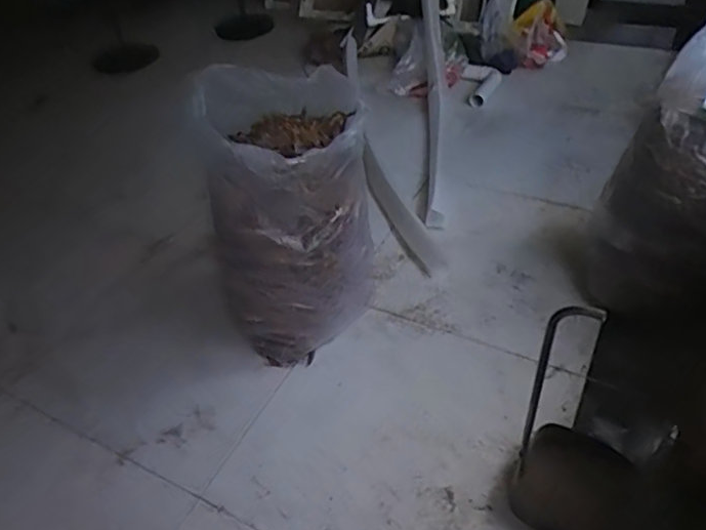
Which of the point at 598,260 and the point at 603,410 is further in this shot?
the point at 598,260

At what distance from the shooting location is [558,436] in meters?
1.415

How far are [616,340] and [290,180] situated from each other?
3.261 feet

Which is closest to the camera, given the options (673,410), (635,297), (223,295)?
(673,410)

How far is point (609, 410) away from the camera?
159.4 cm

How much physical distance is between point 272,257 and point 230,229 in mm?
152

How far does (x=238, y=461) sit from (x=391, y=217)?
3.468 ft

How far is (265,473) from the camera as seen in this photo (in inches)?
60.05

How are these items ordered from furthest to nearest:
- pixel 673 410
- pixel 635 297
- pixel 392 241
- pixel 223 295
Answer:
pixel 392 241, pixel 223 295, pixel 635 297, pixel 673 410

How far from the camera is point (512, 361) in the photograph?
5.635 feet

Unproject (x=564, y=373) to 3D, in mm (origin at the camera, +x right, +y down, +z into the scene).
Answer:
(582, 300, 1665)

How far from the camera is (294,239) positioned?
5.007ft

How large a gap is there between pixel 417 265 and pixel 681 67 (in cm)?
93.5

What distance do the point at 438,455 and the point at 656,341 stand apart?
647 millimetres

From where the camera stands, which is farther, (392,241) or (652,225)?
(392,241)

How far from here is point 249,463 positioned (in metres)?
1.543

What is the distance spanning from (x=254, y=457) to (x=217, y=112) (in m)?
0.947

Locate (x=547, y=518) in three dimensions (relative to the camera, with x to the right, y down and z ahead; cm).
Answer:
(42.9, 55.9, 133.4)

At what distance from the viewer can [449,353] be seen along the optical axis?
1767 mm

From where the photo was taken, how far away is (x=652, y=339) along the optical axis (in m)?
1.598

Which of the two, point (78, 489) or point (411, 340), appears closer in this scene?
point (78, 489)

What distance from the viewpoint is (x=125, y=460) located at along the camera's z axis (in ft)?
5.217

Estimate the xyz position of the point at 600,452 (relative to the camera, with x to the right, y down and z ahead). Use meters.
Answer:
(0.547, 0.414, 1.338)
